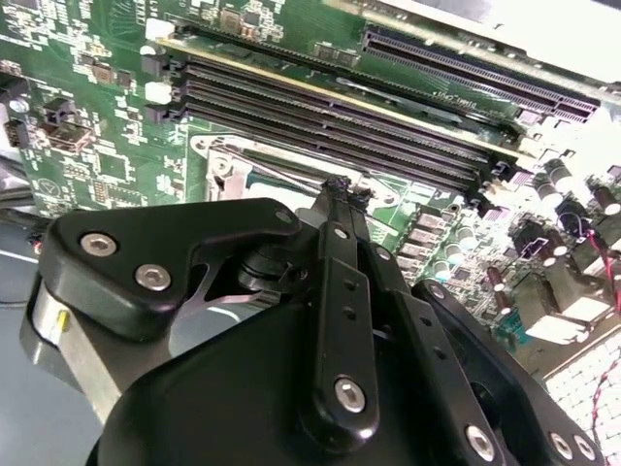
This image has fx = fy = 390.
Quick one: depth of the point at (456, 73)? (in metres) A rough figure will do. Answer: 0.14 metres.
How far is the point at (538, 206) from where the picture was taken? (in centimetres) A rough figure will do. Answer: 18 centimetres.
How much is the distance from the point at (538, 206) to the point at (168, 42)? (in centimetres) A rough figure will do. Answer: 17 centimetres.
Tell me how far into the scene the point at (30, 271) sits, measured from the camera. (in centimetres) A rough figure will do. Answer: 25 centimetres.
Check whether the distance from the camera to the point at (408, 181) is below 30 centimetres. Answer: Yes.
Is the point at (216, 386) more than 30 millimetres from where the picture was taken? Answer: Yes.
